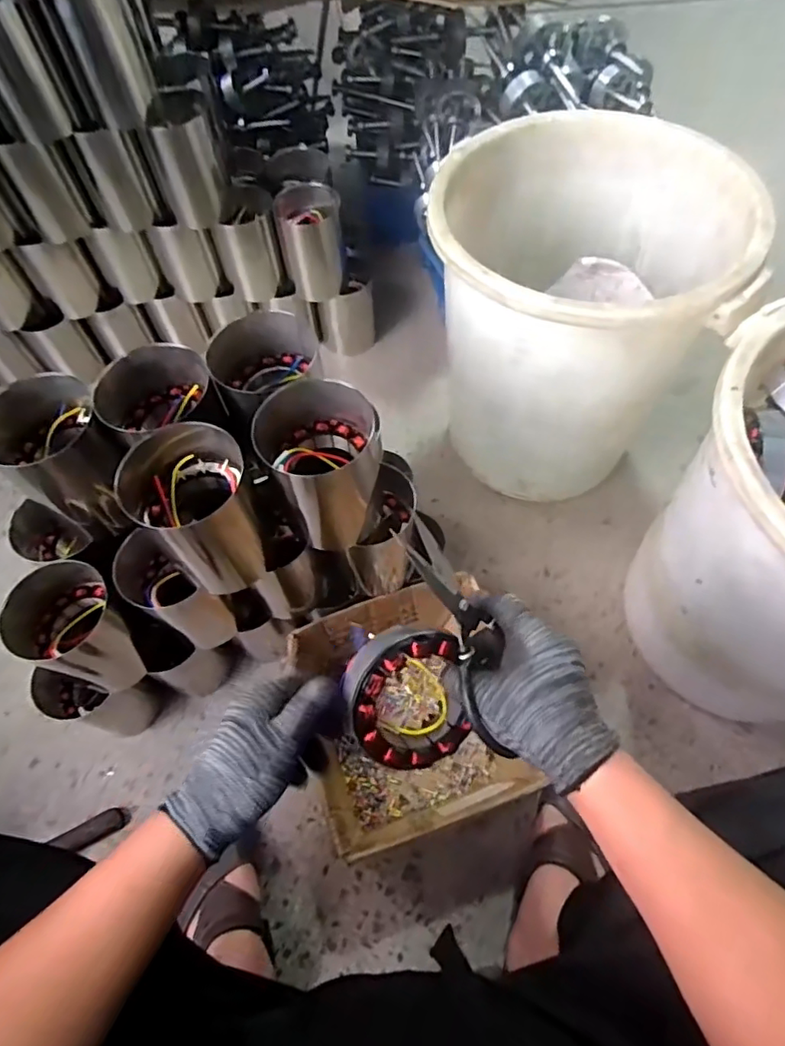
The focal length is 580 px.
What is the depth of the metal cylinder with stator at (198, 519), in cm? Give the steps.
Endpoints: (210, 424), (210, 594)
Actual size: about 18.8 cm
Apparent size = 594 - 424 = 170 px
Distance from the camera = focal length * actual size / apparent size = 580 * 18.8 / 170 = 64.1 cm
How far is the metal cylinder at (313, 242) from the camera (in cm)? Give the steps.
Endpoints: (304, 182), (314, 303)
Actual size: about 23.0 cm
Apparent size = sqrt((314 - 304)^2 + (303 - 182)^2) = 121 px
Distance from the camera = focal length * actual size / apparent size = 580 * 23.0 / 121 = 110.2 cm
